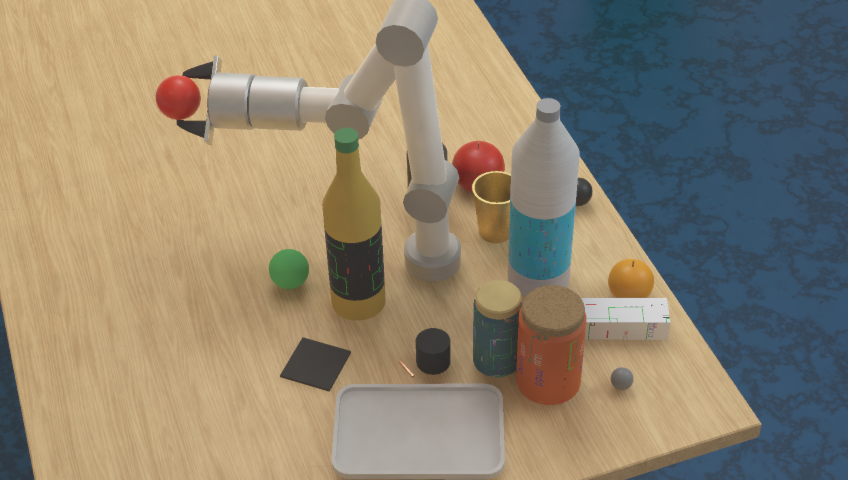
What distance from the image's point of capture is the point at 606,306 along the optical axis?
1.858 m

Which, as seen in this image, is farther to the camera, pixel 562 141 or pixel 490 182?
pixel 490 182

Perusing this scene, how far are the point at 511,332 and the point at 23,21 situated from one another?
3.832 feet

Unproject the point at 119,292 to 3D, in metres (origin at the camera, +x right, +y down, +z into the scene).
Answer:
(-0.431, 0.074, 1.943)

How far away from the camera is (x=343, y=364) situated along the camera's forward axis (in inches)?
72.23

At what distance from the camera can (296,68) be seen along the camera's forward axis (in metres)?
2.309

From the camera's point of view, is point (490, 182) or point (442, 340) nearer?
point (442, 340)

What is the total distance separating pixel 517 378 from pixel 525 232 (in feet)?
0.645

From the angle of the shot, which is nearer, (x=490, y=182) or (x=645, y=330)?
(x=645, y=330)

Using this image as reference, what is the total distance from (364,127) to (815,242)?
5.632 feet

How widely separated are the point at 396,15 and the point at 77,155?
720 mm

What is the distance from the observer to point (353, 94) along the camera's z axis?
179.4 centimetres

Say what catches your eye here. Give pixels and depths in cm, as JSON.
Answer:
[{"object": "ball", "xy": [622, 378], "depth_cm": 177.9}, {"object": "bottle", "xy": [542, 202], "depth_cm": 178.9}]

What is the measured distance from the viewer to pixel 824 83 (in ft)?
11.933

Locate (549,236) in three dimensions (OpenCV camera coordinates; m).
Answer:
(0.167, -0.005, 1.832)

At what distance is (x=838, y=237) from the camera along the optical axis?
3221mm

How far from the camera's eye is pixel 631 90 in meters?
3.631

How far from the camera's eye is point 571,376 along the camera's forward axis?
1749 mm
